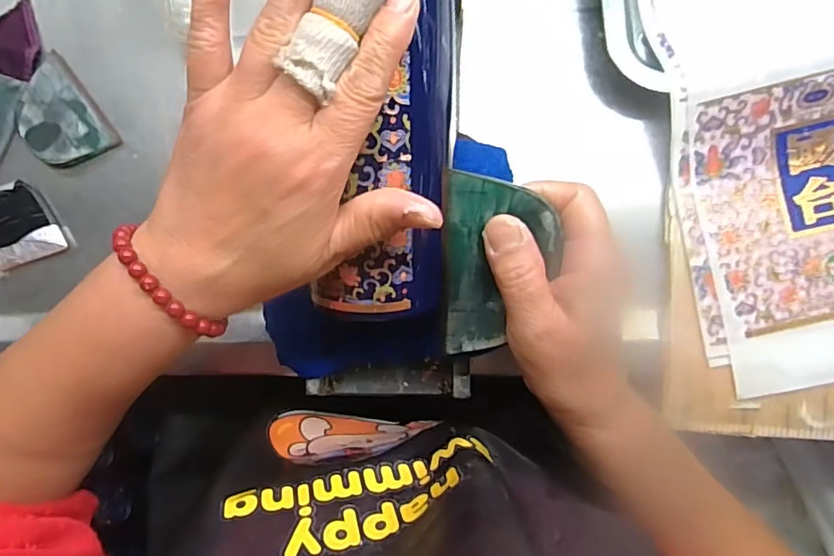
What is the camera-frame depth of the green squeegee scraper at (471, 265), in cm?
27.3
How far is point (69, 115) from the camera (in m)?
0.395
